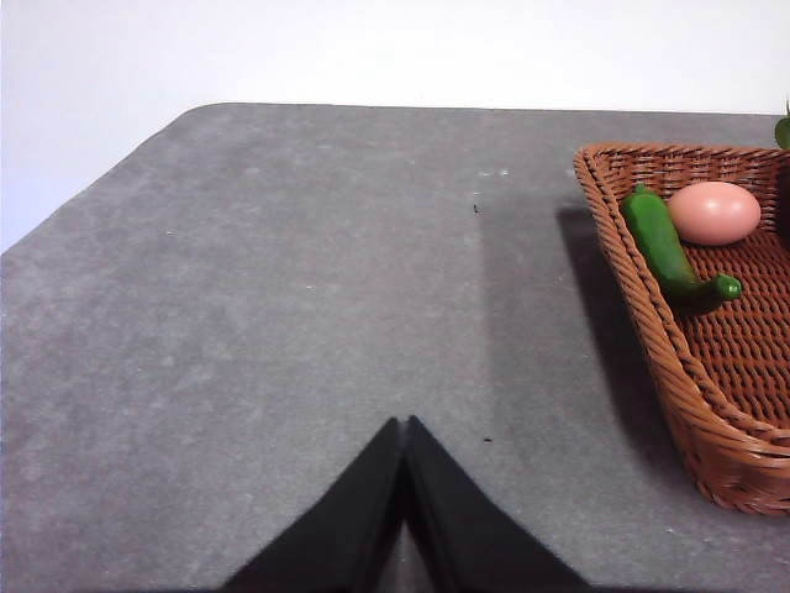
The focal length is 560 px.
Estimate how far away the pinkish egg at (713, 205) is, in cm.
37.3
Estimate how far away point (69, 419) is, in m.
0.277
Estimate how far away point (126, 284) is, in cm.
37.4
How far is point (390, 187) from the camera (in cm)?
50.5
